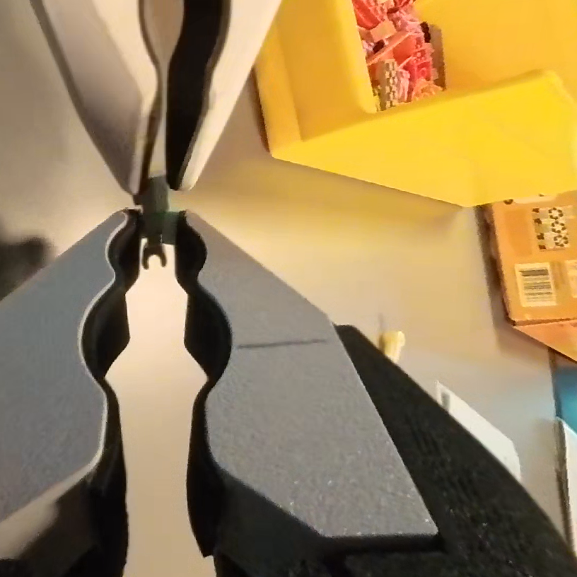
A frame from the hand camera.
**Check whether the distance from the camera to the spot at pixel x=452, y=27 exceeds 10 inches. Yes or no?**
yes

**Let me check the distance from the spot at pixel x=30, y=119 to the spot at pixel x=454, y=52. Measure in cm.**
I'd say 40.2 centimetres.

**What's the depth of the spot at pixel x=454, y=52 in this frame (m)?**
About 0.472 metres.

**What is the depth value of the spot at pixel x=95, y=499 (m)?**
The spot at pixel x=95, y=499 sits about 0.069 metres away.

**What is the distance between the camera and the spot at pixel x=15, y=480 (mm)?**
Approximately 65 millimetres.

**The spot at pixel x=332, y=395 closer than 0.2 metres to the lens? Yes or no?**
yes

